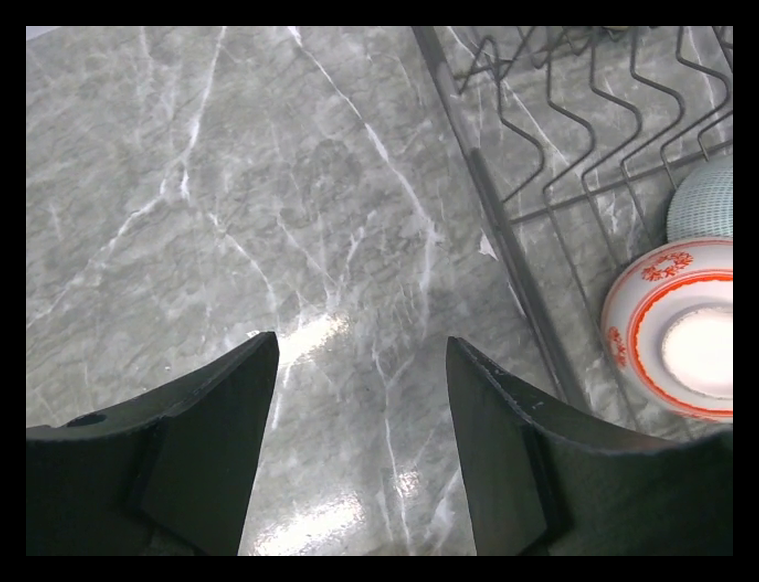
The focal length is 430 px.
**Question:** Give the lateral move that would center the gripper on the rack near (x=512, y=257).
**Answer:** 10.2 cm to the right.

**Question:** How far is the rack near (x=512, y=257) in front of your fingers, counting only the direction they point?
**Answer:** 14.0 cm.

